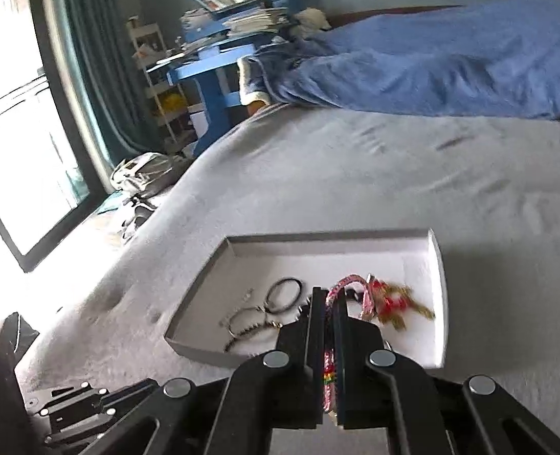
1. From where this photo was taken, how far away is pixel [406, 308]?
roughly 31.1 centimetres
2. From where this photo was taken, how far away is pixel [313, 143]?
roughly 78.3 centimetres
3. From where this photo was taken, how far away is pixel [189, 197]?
roughly 68.0 centimetres
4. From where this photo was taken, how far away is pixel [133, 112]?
roughly 192.0 centimetres
